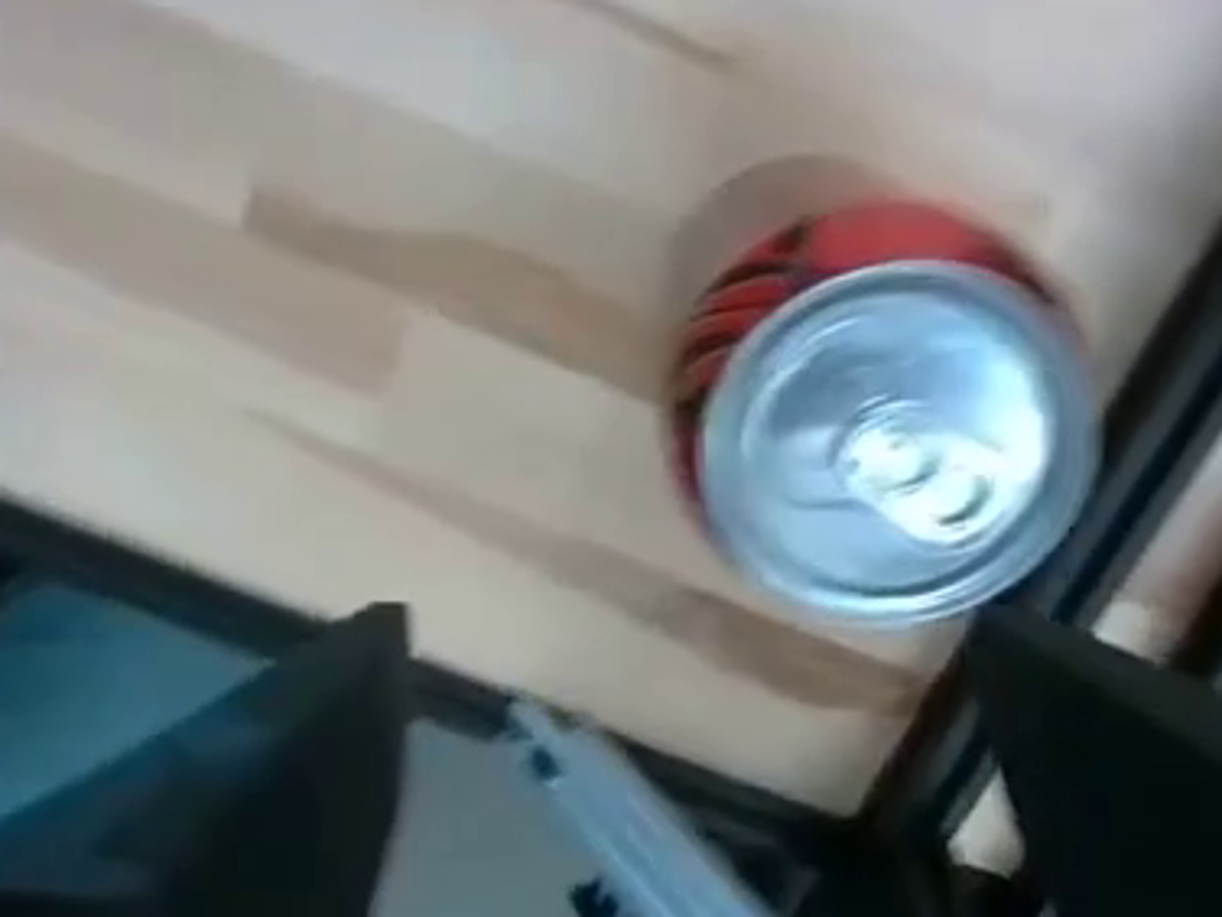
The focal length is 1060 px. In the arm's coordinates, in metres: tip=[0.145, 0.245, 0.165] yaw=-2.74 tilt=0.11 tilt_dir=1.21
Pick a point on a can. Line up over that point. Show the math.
Can: at (882, 404)
Spot straight below the gripper: (719, 447)
Offset right in the picture ≈ 0.024 m
Offset up in the picture ≈ 0.007 m
Picture right, in the arm's axes = (cos(yaw), sin(yaw)) = (cos(-2.74), sin(-2.74)) = (-0.920, -0.391)
Picture up, in the arm's axes = (-sin(yaw), cos(yaw)) = (0.391, -0.920)
Move = offset right * picture right + offset up * picture up = 0.024 * (-0.920, -0.391) + 0.007 * (0.391, -0.920) = (-0.019, -0.016) m
New position = tip + move = (0.145, 0.245) + (-0.019, -0.016) = (0.126, 0.229) m
Length of the move = sqrt((-0.019)^2 + (-0.016)^2) = 0.025 m
Lined up to begin with (within 0.02 m)? 0.025 >= 0.02, so no
